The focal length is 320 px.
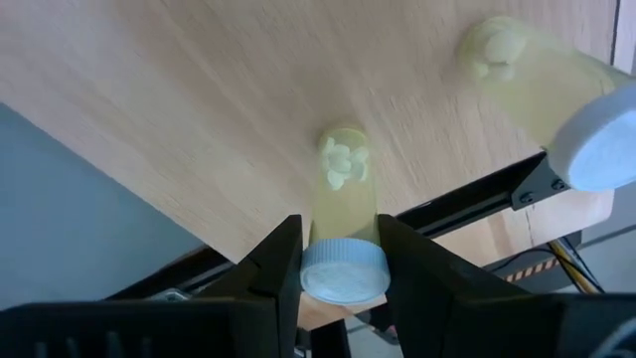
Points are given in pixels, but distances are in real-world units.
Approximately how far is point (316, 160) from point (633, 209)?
235.7cm

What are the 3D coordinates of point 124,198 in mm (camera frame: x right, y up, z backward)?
(-119, -14, -199)

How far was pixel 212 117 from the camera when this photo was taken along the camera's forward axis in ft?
0.395

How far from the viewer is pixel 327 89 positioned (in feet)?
0.388

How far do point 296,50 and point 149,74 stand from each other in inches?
1.96

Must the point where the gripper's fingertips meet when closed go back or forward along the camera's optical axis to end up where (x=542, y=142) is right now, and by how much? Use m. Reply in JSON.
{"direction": "back", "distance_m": 0.029}

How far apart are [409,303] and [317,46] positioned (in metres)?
0.083

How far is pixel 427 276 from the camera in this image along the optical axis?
0.067m

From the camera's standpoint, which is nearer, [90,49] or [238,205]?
[90,49]

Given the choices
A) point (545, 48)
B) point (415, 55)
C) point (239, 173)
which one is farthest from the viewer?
point (239, 173)

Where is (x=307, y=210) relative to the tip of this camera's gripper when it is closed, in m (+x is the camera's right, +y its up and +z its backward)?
(-0.015, 0.002, -0.052)

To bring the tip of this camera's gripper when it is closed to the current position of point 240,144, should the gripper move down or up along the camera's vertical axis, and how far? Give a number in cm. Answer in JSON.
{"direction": "up", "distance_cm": 3.1}

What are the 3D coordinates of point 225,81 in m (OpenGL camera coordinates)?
(-0.032, 0.033, -0.112)

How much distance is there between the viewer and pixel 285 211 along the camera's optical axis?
0.160 metres

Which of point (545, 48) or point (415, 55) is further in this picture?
point (415, 55)

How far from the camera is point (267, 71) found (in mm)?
111

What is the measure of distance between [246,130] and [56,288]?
0.785ft

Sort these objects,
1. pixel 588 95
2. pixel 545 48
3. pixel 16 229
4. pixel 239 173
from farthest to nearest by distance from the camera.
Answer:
pixel 16 229
pixel 239 173
pixel 545 48
pixel 588 95

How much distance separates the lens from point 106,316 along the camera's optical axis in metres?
0.034

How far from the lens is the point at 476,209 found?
0.219 metres

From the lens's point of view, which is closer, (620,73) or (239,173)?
(620,73)

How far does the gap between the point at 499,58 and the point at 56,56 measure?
0.140 metres

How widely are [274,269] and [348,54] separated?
77 mm

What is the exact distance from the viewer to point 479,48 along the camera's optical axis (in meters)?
0.107

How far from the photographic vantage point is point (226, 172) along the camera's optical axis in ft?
0.456

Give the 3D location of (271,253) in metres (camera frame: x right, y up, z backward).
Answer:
(-0.011, -0.018, -0.077)

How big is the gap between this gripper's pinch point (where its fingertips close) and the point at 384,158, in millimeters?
48
